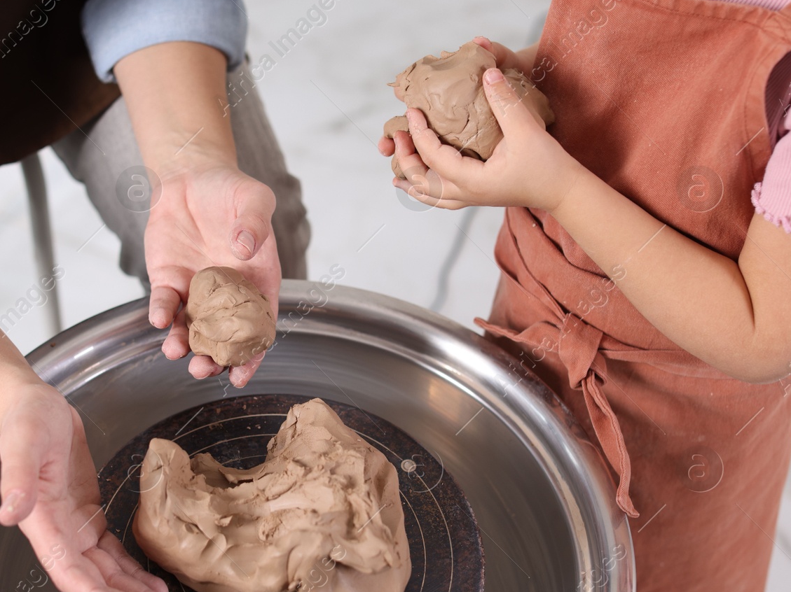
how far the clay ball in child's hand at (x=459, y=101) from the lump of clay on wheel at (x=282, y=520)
27.4 cm

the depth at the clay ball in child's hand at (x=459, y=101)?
69.5 cm

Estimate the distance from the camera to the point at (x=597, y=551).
69.2 cm

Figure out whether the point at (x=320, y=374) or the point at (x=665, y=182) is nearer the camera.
the point at (x=665, y=182)

